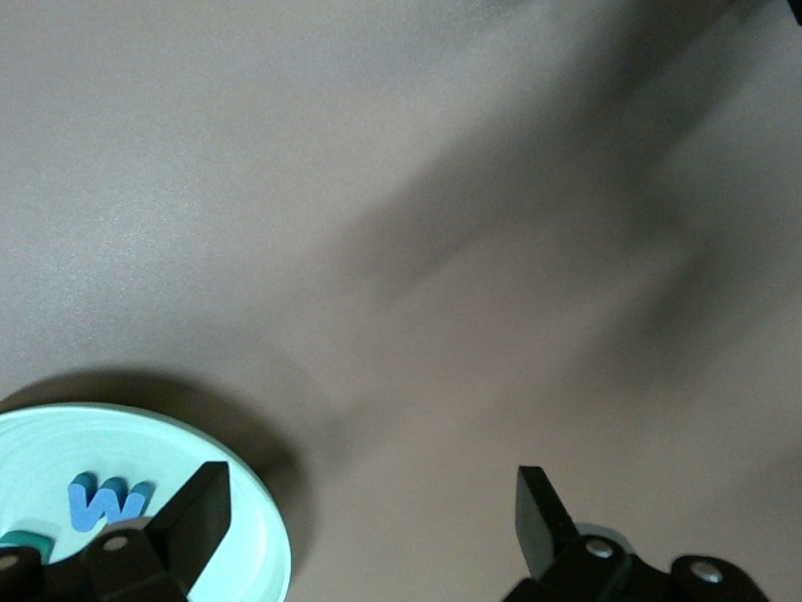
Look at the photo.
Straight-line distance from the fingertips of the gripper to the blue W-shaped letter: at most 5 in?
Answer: no
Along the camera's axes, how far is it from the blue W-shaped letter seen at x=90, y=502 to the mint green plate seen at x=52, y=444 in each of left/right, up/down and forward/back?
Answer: 0.6 in left; 1.3 in up; 0.3 in back
